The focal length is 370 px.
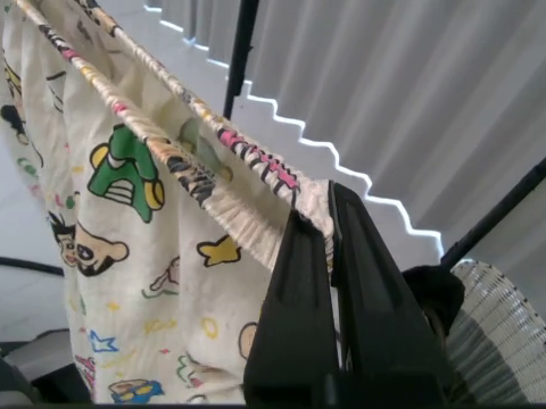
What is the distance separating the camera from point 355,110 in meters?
1.507

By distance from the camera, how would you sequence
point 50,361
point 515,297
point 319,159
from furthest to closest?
1. point 319,159
2. point 515,297
3. point 50,361

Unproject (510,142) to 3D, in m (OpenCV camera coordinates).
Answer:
(0.760, -0.199, 1.129)

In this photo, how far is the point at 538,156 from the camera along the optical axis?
107.5cm

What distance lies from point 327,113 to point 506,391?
1.185m

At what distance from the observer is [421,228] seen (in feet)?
4.827

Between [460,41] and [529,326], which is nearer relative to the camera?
[529,326]

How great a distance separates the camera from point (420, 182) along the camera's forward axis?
142.8cm

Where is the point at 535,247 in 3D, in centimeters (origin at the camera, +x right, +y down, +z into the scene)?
(87.9, 14.3, 117.3)

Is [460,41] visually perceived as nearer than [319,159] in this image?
Yes

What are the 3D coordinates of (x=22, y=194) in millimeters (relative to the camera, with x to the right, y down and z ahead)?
(-787, -30, 1181)

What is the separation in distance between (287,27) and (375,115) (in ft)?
1.769

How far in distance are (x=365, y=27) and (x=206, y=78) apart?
0.842 metres

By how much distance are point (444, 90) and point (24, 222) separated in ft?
4.577

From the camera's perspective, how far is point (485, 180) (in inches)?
48.83

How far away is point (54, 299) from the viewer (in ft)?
3.299

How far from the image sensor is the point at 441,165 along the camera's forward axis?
4.362 ft

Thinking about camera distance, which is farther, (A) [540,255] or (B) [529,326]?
(A) [540,255]

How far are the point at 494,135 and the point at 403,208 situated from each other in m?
0.482

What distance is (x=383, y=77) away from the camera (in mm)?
1343

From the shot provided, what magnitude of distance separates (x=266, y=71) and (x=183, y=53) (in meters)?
0.499

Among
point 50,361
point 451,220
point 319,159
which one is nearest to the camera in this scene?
point 50,361

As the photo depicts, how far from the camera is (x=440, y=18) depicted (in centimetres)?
112.9
